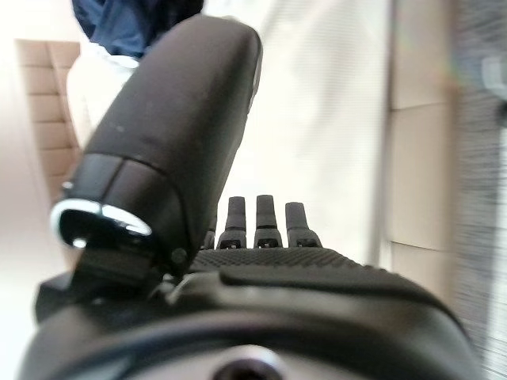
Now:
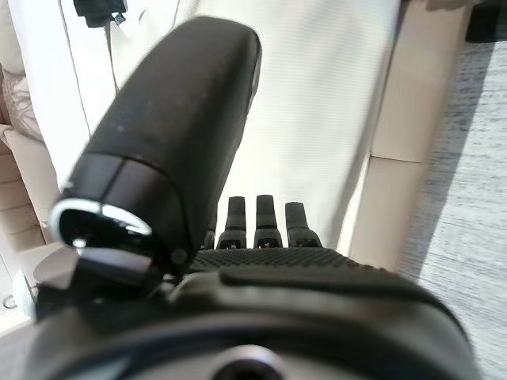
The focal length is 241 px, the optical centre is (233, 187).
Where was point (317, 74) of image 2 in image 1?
[310, 179]
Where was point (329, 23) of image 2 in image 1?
[314, 144]
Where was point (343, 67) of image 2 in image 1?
[332, 173]
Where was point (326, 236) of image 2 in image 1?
hidden
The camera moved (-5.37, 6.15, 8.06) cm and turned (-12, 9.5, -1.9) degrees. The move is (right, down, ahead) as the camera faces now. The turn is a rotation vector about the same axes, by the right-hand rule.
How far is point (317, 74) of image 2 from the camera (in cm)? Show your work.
Match in image 1: (310, 179)
Lens distortion: small
Without the rotation = (310, 179) rotated by (12, -9.5, 1.9) degrees = (270, 130)
Parallax in y = 130 − 74 = 56 px
Pixels from centre = 130 − 187 = -57 px
Depth = (focal length × move down − pixels from centre × move ahead) ÷ parallax = (241 × 6.15 − (-57) × 8.06) ÷ 56 = (1482.15 − (-459.42)) ÷ 56 = 1941.57 ÷ 56 = 34.7 cm
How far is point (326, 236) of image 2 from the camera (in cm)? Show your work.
Match in image 1: hidden, so can't triangulate
Depth ≈ 48.3 cm
